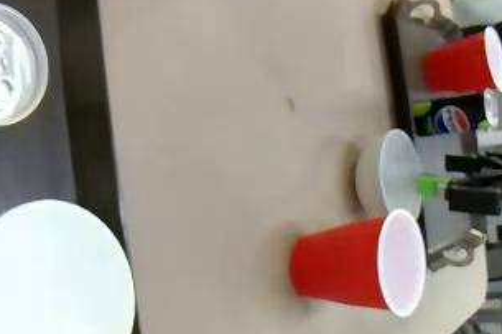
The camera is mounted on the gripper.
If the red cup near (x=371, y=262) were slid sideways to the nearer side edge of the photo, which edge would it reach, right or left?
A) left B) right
B
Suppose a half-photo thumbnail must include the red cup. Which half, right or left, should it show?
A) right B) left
A
